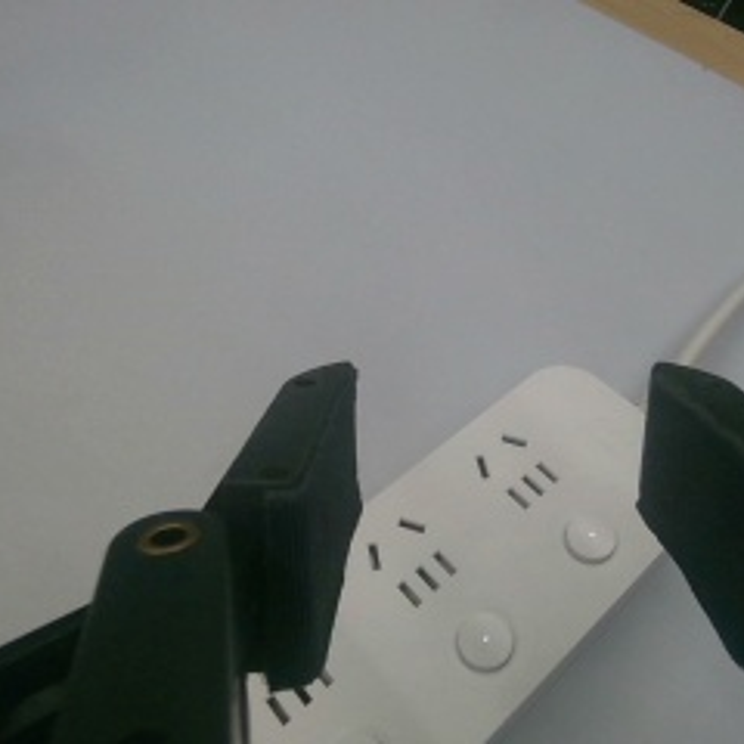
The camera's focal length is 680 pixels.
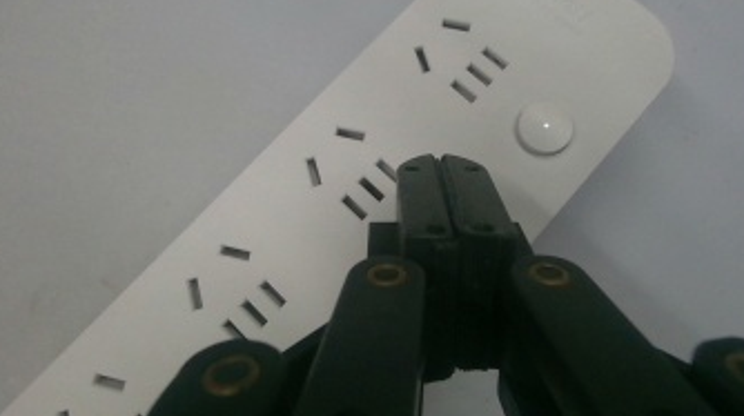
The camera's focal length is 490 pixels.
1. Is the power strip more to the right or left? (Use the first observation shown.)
right
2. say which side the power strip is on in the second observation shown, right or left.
right
